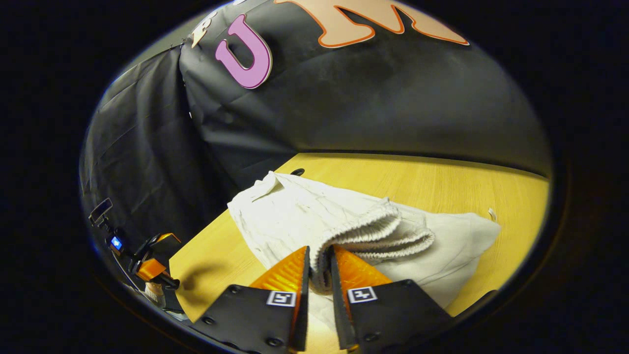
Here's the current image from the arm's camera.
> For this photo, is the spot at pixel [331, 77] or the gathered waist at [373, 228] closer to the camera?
the gathered waist at [373, 228]
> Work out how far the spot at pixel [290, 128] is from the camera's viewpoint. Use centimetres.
~49.4 cm
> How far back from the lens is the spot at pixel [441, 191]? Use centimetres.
~23.6 cm
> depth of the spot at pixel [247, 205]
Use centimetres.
~45.6 cm
